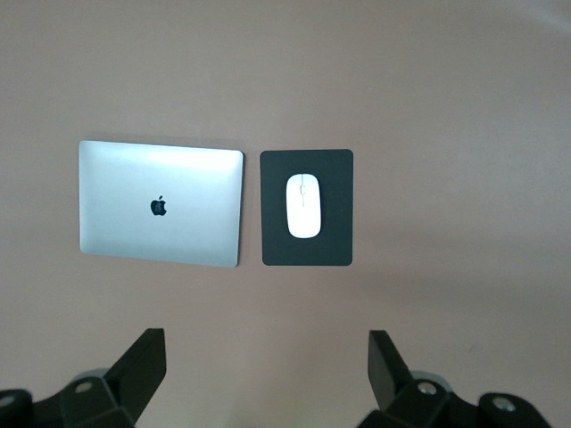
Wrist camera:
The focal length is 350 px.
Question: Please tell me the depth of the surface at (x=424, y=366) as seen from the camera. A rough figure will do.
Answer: 65 cm

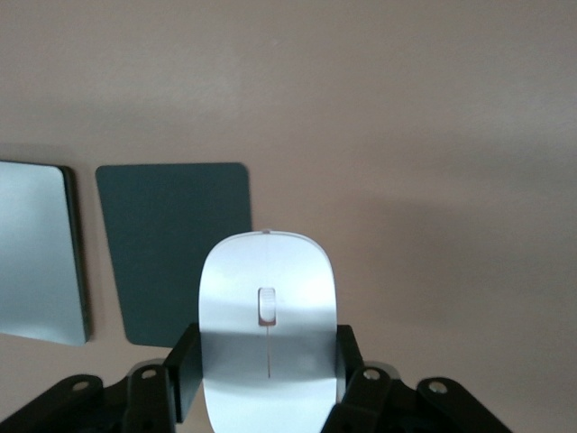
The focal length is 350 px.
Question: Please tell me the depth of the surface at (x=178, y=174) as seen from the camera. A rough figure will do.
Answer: 34 cm

